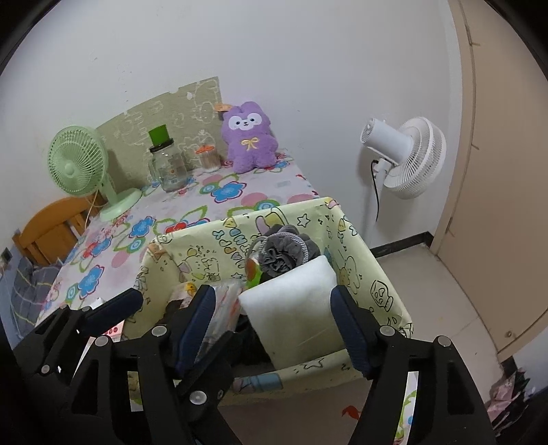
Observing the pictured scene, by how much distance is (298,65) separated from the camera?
497 millimetres

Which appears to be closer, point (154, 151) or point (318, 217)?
point (318, 217)

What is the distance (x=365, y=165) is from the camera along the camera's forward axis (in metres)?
0.756

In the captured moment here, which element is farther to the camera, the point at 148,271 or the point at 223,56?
the point at 223,56

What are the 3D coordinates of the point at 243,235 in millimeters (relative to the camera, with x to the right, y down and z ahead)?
(-29, 1, 214)

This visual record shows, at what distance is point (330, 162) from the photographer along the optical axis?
73.1 cm

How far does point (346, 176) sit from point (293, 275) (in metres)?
0.730

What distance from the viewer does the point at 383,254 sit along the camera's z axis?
1141 millimetres

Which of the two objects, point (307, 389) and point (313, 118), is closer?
point (307, 389)

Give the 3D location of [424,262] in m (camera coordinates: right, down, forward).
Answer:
(0.939, 0.171, 1.052)

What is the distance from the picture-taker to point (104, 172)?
424 mm

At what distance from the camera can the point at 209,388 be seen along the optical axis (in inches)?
2.37

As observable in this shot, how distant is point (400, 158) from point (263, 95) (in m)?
0.467

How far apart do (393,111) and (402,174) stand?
1.023 feet

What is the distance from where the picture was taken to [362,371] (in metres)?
0.062

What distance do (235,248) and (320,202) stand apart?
9.9cm

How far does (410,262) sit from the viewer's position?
42.63 inches

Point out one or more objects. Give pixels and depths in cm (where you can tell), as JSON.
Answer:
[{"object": "yellow cartoon basket", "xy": [376, 274], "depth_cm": 13.0}, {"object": "grey mesh puff", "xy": [281, 249]}]
